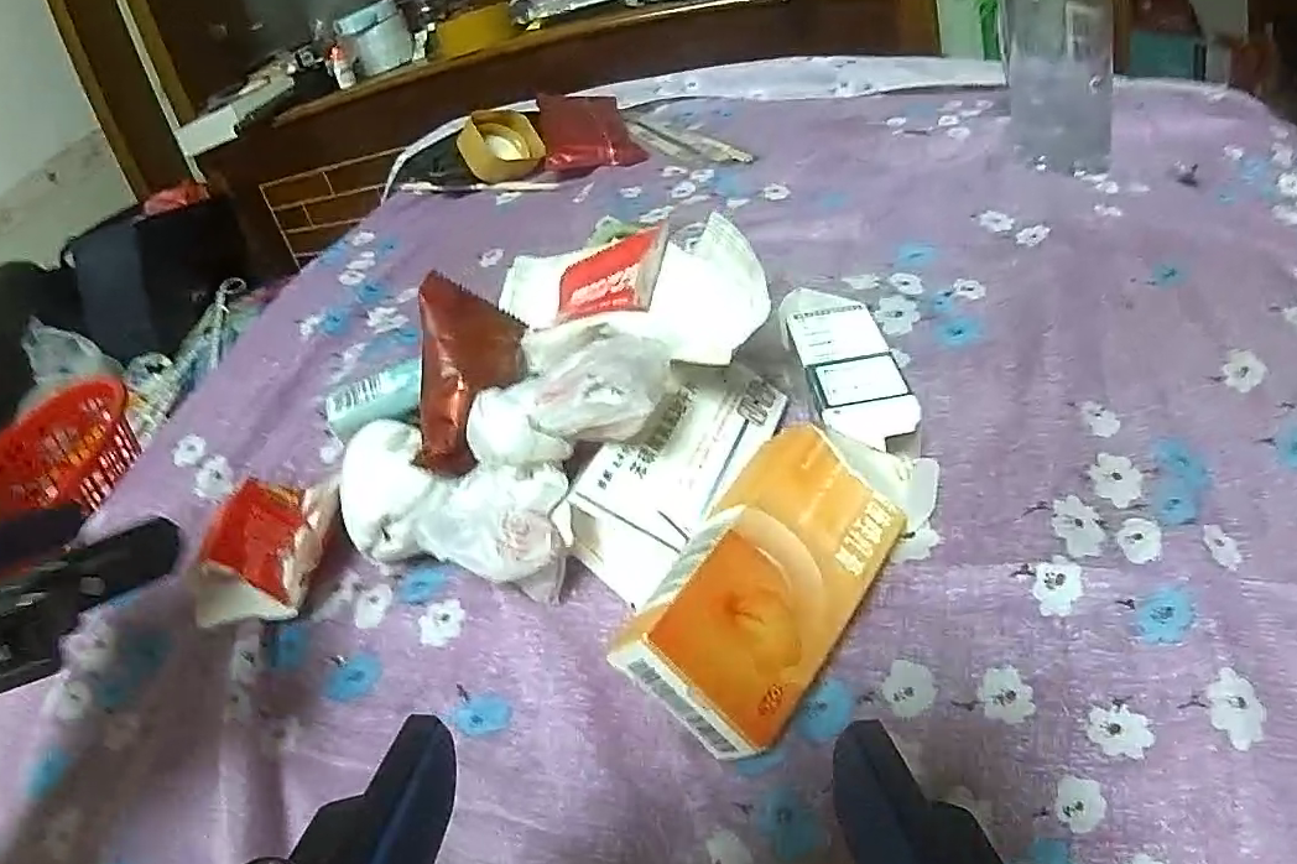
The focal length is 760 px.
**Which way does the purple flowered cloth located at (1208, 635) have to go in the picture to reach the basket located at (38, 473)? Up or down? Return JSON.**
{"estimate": "up"}

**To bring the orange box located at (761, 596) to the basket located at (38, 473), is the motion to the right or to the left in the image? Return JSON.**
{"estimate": "left"}

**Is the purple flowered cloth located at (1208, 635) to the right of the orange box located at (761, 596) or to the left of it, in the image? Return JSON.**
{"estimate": "right"}

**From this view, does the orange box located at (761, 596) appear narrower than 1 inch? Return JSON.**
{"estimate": false}

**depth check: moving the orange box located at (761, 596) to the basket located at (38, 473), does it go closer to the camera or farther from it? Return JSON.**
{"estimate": "farther"}

